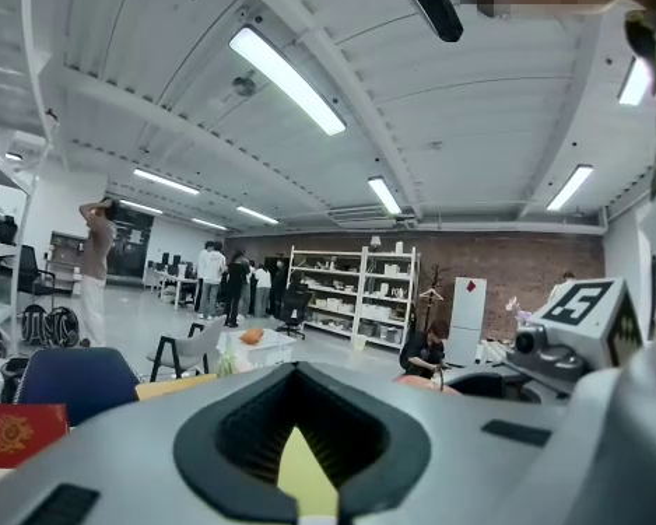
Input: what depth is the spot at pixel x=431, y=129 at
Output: 210.1 cm
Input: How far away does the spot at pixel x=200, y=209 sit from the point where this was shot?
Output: 507.7 cm
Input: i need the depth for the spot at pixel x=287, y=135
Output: 244.8 cm
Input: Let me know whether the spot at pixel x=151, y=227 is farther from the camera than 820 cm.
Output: no
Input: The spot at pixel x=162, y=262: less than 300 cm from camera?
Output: no
